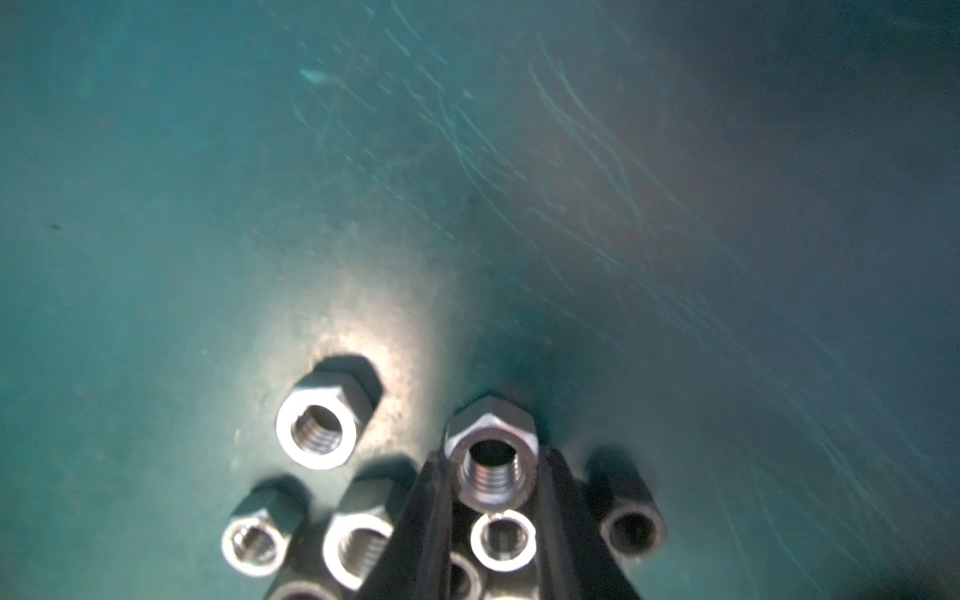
The hex nut at (488, 484) — how wide is it in reality?
=> The true width of the hex nut at (488, 484) is 2.3 cm.
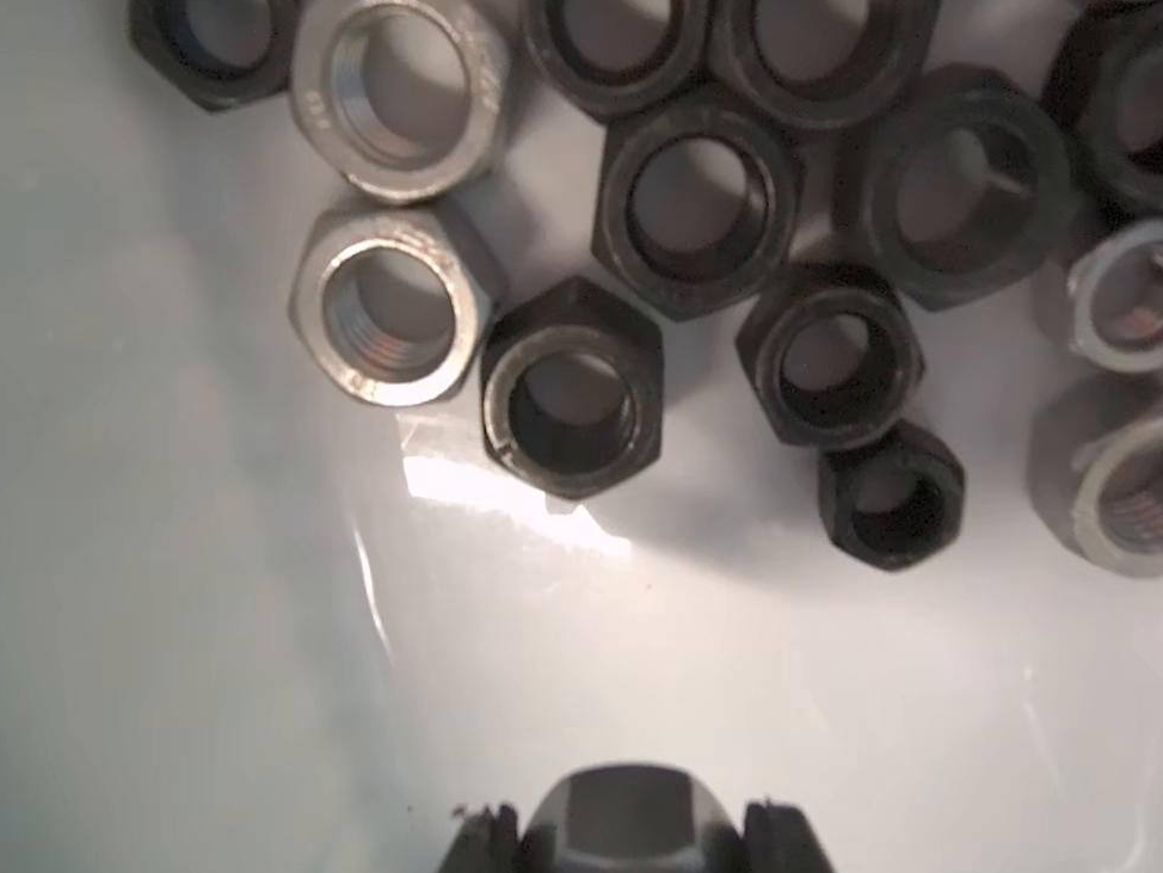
The darker nut at (571, 453) — how wide is it in reality?
=> The true width of the darker nut at (571, 453) is 2.3 cm.
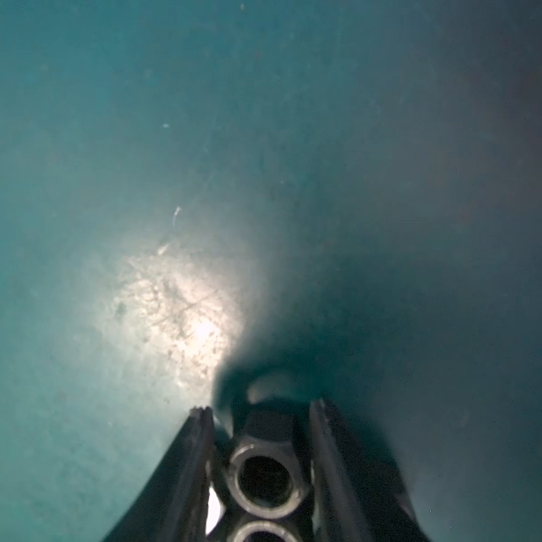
The nut at (268, 482) — how wide is it in reality?
=> The true width of the nut at (268, 482) is 2.1 cm.
